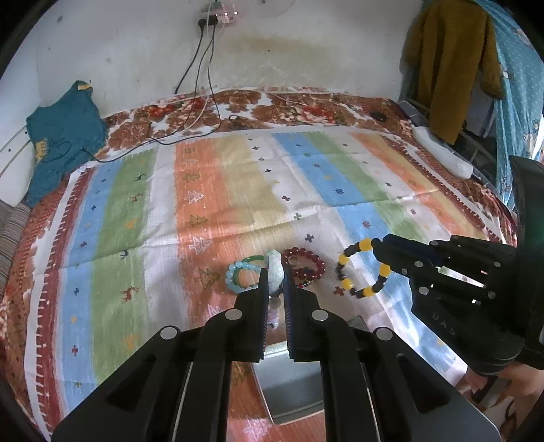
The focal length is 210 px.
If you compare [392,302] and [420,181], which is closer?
[392,302]

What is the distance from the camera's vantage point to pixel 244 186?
0.466m

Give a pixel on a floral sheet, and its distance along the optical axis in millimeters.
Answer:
(289, 109), 811 millimeters

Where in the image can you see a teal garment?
(61, 136)

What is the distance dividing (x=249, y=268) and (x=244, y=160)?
12.61 inches

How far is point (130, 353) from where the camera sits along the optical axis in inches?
7.83

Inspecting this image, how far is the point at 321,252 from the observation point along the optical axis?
0.364 metres

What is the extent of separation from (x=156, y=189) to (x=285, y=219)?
0.308m

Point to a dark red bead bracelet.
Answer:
(308, 267)

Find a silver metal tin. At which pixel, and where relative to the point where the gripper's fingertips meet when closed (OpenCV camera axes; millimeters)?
(292,384), offset (22, 172, 80)

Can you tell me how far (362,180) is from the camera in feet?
1.768

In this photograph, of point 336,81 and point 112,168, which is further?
point 336,81

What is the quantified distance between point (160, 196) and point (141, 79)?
71.8 centimetres

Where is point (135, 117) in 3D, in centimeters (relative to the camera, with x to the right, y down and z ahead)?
(-60.0, -45.8, 65.6)

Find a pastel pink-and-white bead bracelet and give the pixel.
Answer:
[274, 272]

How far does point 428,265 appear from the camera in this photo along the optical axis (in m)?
0.119

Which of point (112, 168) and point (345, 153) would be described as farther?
point (345, 153)

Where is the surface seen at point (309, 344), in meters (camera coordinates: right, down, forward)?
(0.012, 0.043, 0.064)

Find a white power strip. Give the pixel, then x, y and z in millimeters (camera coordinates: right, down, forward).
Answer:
[442, 151], at (828, -360, 746)

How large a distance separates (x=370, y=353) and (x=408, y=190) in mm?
635

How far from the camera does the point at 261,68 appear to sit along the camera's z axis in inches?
30.89

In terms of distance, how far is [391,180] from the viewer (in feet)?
1.871

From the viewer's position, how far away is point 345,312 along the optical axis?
0.936ft
